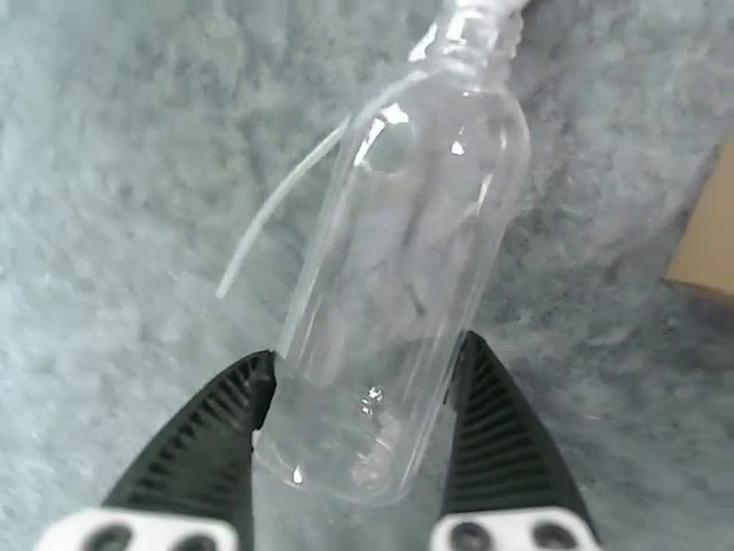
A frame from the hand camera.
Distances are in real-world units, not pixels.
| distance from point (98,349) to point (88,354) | 0.5 cm |
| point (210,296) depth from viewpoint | 17.9 cm |
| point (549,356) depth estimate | 14.2 cm |
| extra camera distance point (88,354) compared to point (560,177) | 5.3 cm |
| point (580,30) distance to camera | 14.4 cm |
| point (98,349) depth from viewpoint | 19.5 cm |
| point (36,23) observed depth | 21.7 cm |
